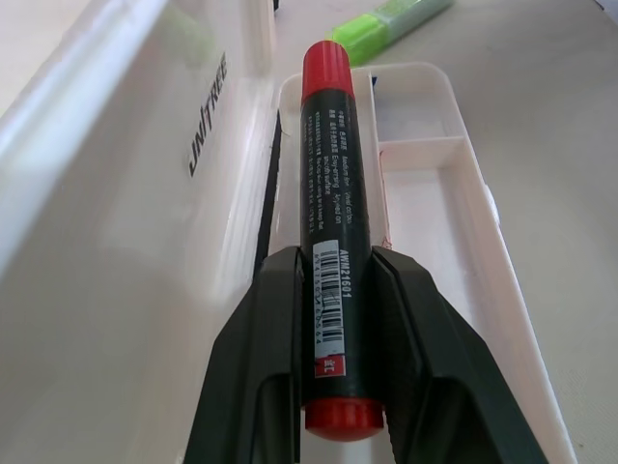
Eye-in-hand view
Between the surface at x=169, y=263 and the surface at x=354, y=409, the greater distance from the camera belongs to the surface at x=169, y=263.
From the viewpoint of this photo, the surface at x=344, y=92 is 12.3 centimetres away.
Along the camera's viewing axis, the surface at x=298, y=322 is 6.7 centimetres out.
